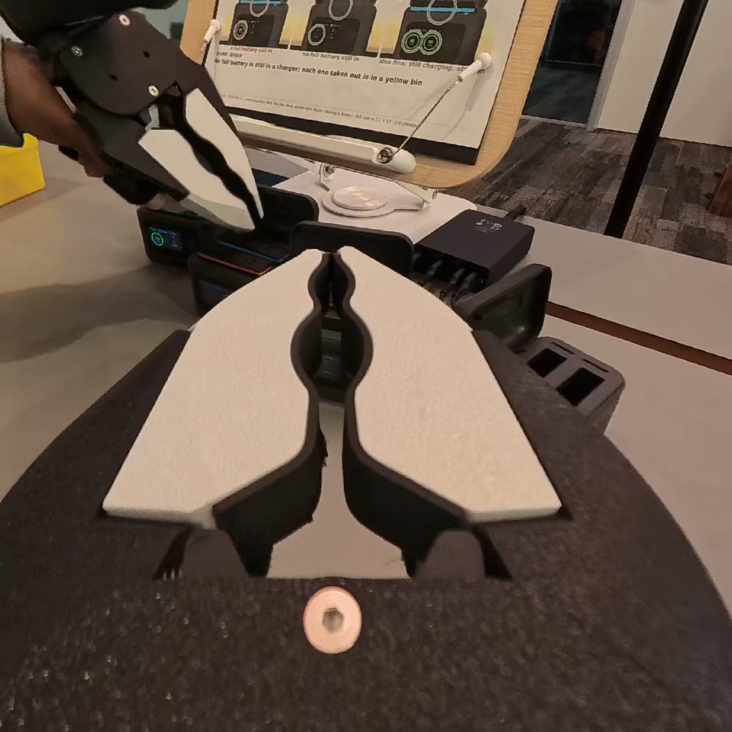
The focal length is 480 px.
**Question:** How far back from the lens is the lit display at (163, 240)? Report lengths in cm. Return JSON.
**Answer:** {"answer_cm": 38}

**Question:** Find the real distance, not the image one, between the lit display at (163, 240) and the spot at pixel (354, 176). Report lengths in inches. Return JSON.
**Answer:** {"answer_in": 11}

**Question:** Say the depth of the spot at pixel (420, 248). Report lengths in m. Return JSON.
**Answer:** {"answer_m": 0.40}

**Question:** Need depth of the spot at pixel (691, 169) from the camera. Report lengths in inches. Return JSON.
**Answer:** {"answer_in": 108}

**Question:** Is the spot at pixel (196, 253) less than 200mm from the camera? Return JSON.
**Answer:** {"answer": false}

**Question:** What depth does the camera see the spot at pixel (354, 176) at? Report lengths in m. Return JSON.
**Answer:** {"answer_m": 0.56}

